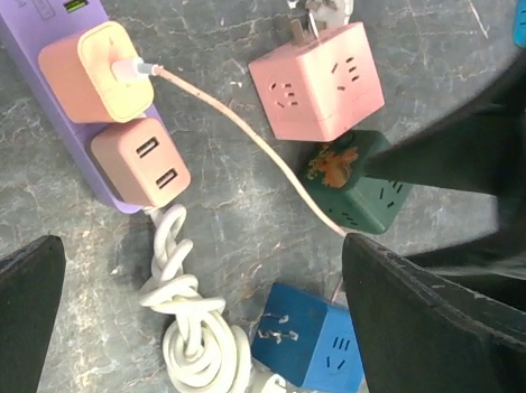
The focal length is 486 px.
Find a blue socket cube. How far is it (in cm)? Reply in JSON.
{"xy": [309, 335], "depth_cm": 33.1}
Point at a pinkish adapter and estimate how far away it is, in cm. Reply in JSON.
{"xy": [140, 162], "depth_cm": 22.4}
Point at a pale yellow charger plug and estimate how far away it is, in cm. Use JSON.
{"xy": [85, 82], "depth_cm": 21.1}
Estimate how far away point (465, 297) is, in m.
0.095
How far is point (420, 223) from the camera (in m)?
0.461
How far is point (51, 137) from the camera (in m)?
0.277
